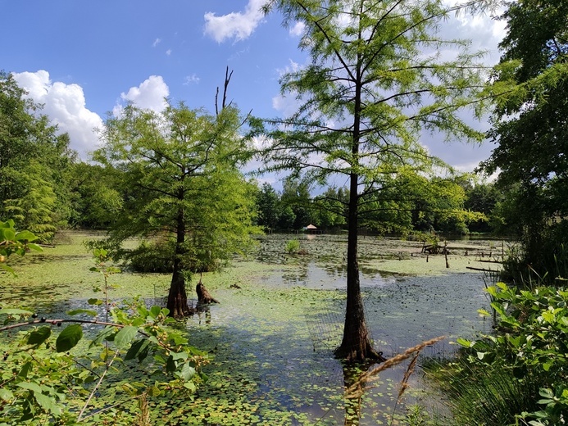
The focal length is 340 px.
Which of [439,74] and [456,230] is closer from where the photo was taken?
[439,74]

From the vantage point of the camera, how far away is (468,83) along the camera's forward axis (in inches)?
211

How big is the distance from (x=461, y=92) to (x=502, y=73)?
3.01 ft

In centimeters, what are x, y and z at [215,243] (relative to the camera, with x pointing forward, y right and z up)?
(848, -173, -77)

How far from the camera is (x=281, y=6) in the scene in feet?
18.9

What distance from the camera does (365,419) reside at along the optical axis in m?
4.29

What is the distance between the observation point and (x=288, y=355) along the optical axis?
6.44 metres

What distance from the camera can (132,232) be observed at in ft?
26.7

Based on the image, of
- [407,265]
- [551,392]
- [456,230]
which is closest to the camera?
[551,392]

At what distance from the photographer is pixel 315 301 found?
36.4 feet

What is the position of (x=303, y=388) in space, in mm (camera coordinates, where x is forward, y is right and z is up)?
(5109, 297, -2654)

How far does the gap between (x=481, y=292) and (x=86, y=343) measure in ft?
42.6

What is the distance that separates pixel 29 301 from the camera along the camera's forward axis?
929 centimetres

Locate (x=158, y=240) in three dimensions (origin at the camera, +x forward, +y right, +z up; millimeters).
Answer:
(14539, -5386, -1179)

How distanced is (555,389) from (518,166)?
35.2 ft

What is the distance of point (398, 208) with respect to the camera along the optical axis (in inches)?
245

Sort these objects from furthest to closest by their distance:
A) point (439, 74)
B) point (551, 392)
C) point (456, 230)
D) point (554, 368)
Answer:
point (456, 230) → point (439, 74) → point (554, 368) → point (551, 392)

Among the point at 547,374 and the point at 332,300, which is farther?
the point at 332,300

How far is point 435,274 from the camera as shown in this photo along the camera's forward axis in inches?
693

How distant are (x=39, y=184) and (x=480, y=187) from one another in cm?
2397

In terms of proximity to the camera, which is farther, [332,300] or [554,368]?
[332,300]

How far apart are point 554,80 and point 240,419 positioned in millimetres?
6570

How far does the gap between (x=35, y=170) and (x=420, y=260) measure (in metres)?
25.5
